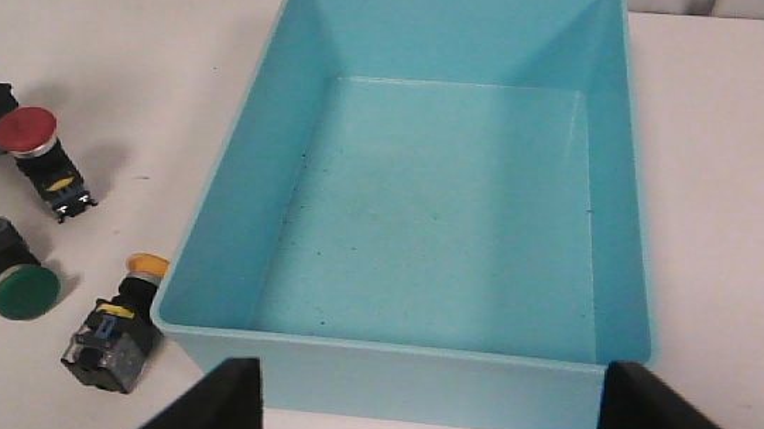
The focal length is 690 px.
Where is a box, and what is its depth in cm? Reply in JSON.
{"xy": [413, 236], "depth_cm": 48.3}
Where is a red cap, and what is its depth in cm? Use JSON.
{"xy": [23, 130], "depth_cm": 45.2}
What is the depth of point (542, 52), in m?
0.552
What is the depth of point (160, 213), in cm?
50.5
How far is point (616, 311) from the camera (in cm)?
38.8
